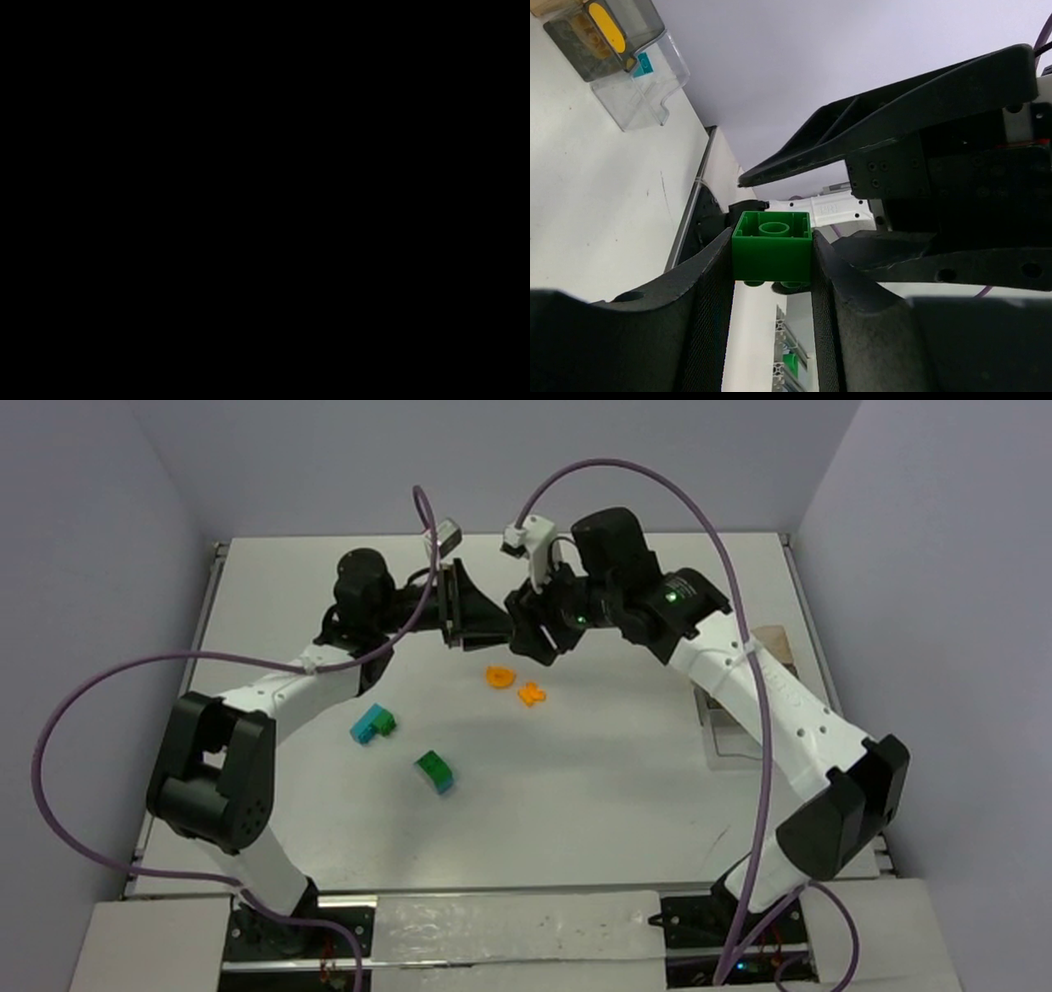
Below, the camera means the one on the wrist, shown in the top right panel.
1. Which is the closer of the two, the green lego brick seen at 770,244 or the containers seen at 630,70?
The green lego brick.
2. I need the actual distance from the containers seen at 630,70 to the point at 765,350, not the on-screen one. Report lengths in meters.
Around 0.724 m.
3. Which sits in front relative to the camera, the point at 1000,5 or the point at 1003,178?
The point at 1003,178.
4. distance from camera to the point at 740,24 in meters?
Around 0.624 m.
5. Please tell me the depth of the point at 901,10 as seen from the camera. Report lengths in meters.
Around 0.606 m.
6. Which lies at a shorter distance from the camera: the point at 765,350 or the point at 624,239?
The point at 624,239.
7. Estimate the distance between the camera and the point at 990,95. Report lengths in meters.
Around 0.125 m.
